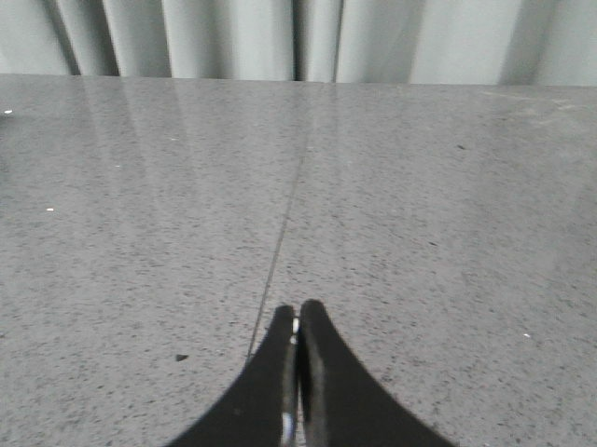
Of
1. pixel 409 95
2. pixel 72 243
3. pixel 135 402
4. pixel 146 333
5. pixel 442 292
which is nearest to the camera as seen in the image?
pixel 135 402

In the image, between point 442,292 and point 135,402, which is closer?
point 135,402

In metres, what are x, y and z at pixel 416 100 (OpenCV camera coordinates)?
(0.160, -0.149, 0.609)

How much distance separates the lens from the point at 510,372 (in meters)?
0.273

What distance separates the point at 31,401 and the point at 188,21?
548 millimetres

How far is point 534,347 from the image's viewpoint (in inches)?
11.28

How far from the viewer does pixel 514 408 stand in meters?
0.254

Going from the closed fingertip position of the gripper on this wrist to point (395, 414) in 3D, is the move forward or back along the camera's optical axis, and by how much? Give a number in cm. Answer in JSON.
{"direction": "back", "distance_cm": 4.9}

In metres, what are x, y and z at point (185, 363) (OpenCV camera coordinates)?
(-0.068, 0.093, 0.283)

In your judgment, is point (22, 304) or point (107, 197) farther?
point (107, 197)

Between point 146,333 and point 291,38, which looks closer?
point 146,333

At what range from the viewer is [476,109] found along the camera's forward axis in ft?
1.899

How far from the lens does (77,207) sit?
426mm

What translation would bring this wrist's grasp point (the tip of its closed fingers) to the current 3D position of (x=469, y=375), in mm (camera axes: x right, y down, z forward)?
(99, 64, 155)

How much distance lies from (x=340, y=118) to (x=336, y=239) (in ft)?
0.783

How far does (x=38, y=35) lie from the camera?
70.0 centimetres

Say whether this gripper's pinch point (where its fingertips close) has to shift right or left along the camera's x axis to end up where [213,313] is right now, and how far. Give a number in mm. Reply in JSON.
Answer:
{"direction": "left", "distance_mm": 60}

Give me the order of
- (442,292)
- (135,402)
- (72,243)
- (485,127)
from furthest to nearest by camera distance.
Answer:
(485,127) > (72,243) > (442,292) > (135,402)

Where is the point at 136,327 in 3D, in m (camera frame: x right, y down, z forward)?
(-0.106, 0.076, 0.307)

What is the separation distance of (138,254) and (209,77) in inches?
16.74

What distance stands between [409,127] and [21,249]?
41.7cm

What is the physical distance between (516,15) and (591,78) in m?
0.147

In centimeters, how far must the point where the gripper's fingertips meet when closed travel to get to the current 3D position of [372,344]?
18.8

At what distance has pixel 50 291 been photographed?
0.337 meters

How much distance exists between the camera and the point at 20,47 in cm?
71.5

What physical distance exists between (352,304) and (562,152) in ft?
1.048

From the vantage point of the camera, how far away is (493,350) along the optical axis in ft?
0.936
